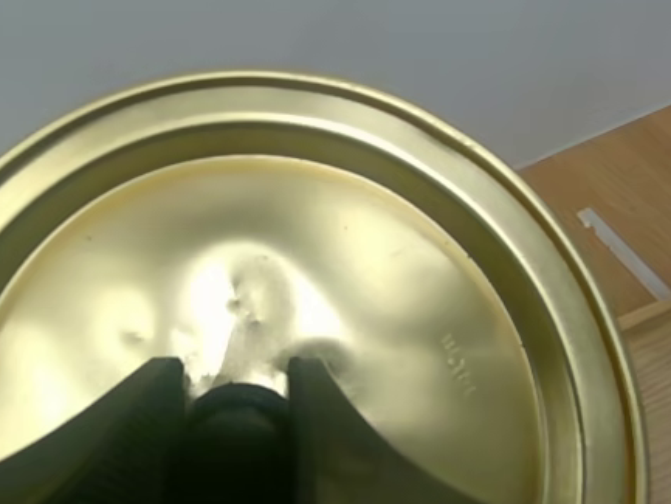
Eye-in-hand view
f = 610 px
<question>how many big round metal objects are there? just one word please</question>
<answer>one</answer>
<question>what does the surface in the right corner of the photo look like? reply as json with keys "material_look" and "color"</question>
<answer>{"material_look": "wood", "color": "light brown"}</answer>
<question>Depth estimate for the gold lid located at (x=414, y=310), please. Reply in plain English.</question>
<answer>Roughly 14 cm from the viewpoint.</answer>
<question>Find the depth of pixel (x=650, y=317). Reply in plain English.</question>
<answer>Its depth is about 37 cm.</answer>
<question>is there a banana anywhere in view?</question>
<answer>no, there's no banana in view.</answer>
